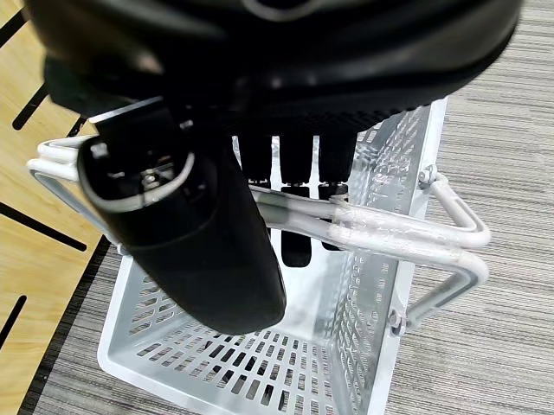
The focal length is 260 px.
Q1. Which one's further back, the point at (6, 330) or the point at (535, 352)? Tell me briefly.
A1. The point at (535, 352).

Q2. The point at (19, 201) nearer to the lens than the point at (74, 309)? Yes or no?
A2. Yes.

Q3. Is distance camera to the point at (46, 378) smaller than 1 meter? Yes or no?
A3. Yes.

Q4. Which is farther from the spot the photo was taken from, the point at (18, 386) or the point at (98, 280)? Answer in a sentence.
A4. The point at (98, 280) is further.

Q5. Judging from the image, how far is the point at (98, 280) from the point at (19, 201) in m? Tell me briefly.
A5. 0.275 meters

